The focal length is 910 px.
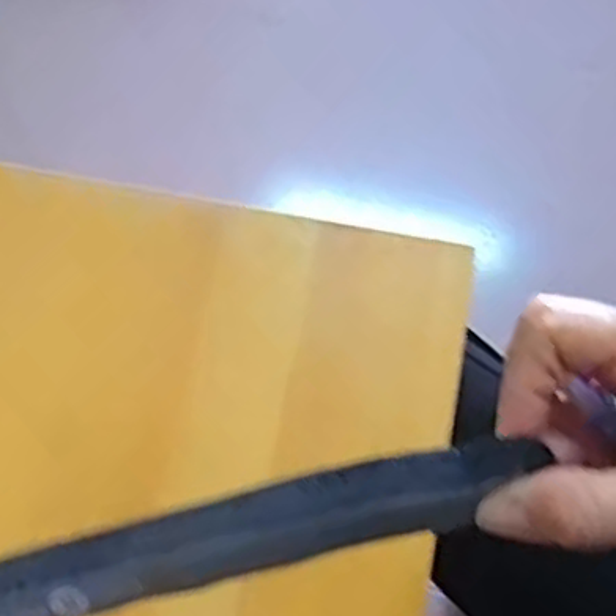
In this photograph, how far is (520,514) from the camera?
0.265m

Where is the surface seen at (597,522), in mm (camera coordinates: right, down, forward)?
(80, 59, 251)

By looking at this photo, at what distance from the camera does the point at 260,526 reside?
285 mm

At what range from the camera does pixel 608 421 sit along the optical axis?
26.4 centimetres

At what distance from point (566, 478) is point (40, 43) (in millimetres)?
1036

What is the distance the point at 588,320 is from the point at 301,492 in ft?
0.333

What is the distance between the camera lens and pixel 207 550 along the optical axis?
0.938ft

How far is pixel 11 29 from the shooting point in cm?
109.5

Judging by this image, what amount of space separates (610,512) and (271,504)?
0.332ft

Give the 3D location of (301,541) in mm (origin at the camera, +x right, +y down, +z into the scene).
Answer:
(-2, 73, 283)

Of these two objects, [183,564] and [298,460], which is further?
[298,460]

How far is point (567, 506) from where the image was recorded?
25.4 centimetres

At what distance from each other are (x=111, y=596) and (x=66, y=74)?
0.996m

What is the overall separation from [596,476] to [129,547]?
0.145 metres

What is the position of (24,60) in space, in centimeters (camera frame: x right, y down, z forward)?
(-35.0, -30.4, 111.3)

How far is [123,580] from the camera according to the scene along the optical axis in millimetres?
288

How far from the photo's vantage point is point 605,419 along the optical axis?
264 millimetres

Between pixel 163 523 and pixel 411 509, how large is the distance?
80 mm

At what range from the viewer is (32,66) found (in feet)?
3.688
